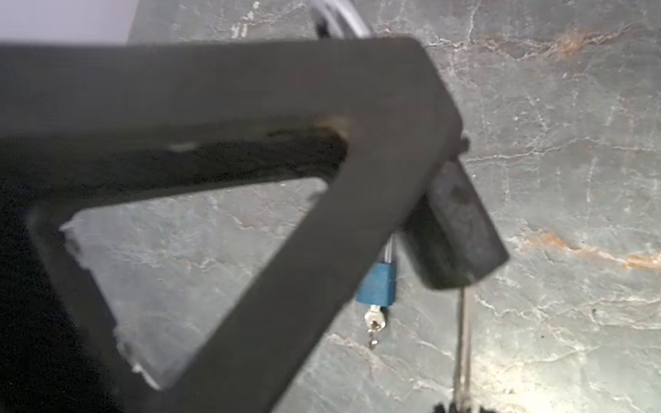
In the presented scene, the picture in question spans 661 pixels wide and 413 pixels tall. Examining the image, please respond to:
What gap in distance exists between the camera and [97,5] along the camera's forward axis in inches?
20.77

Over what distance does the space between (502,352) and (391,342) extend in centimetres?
7.5

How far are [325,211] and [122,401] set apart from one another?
5.4cm

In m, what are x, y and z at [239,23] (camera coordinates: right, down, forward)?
(-0.068, -0.140, 0.417)

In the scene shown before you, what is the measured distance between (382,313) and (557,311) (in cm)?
11.3

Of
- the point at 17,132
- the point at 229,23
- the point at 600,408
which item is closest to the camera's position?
the point at 17,132

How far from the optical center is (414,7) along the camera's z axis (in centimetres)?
30.3

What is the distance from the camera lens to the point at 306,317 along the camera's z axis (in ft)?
0.193

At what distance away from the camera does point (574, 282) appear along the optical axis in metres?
0.234

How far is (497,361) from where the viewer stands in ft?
0.866

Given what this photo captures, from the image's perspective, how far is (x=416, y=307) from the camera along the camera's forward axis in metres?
0.300

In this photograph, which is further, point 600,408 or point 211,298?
point 211,298

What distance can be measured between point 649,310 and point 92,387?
0.222 m

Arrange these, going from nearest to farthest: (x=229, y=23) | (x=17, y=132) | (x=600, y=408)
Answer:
(x=17, y=132)
(x=600, y=408)
(x=229, y=23)

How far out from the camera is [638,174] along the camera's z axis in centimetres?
21.2

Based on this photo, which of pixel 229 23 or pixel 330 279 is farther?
pixel 229 23

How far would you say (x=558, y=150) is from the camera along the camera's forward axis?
239mm

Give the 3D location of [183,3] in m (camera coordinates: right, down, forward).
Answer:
(-0.123, -0.170, 0.468)

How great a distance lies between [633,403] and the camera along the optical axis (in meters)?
0.216

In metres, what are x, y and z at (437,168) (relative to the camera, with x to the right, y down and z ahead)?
(0.015, -0.005, 0.064)

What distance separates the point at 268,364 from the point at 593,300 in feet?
0.728

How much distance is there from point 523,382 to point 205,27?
365 mm
